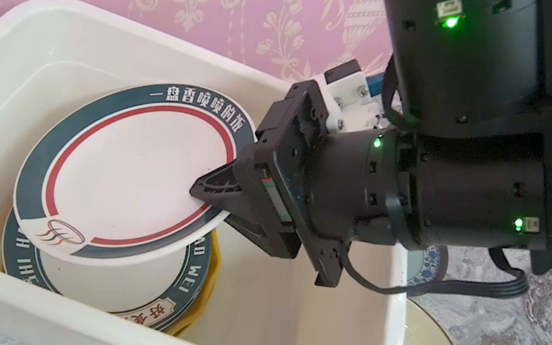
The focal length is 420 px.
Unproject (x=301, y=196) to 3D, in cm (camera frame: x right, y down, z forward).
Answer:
(1.2, 1.2, 22.2)

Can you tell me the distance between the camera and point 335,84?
0.986 ft

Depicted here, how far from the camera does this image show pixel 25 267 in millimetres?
332

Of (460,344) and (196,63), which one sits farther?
(460,344)

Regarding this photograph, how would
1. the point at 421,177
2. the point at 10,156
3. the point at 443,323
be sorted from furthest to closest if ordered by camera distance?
the point at 443,323
the point at 10,156
the point at 421,177

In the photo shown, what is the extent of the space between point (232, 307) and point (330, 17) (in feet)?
1.283

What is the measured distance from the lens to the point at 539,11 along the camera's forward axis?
145mm

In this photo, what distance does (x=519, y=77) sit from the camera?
0.155 metres

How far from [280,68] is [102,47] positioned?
318mm

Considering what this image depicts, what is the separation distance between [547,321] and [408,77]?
1.675ft

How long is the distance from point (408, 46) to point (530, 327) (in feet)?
1.639

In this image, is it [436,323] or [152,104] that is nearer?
[152,104]

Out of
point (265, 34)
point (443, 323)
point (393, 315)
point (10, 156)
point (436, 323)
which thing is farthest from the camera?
point (265, 34)

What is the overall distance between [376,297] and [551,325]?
0.383 m

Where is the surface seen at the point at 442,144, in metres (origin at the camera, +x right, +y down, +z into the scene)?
(0.071, -0.011, 0.191)

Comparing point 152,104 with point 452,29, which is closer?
point 452,29

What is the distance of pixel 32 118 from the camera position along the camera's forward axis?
355mm

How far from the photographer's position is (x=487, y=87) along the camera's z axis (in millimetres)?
158

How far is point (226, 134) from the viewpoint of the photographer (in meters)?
0.326

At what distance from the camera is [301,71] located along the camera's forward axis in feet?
2.158

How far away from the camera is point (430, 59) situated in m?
0.160

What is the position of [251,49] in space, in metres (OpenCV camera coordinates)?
(-0.036, -0.153, 0.577)

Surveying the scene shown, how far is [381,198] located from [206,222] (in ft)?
0.377
